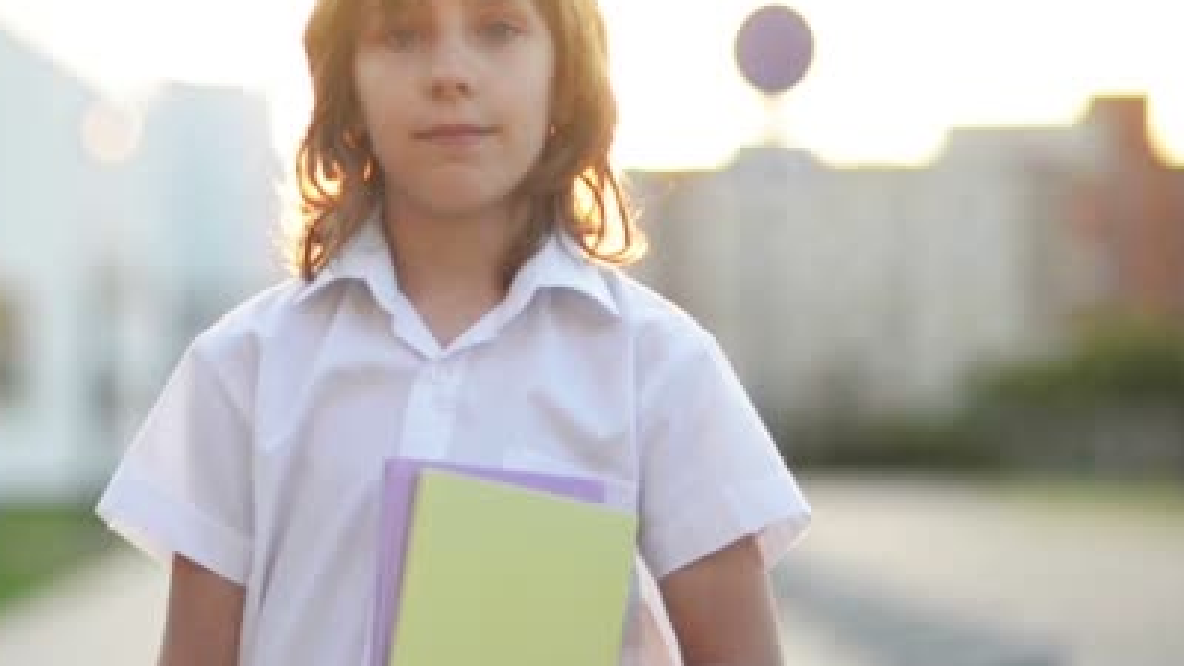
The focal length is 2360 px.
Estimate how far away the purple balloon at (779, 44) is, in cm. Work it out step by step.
Endpoints: (774, 4), (774, 95)
Actual span ≈ 34.6 cm
Apparent span = 95 - 4 = 91 px
Distance from the camera = focal length × actual span / apparent span = 2360 × 34.6 / 91 = 897.3 cm
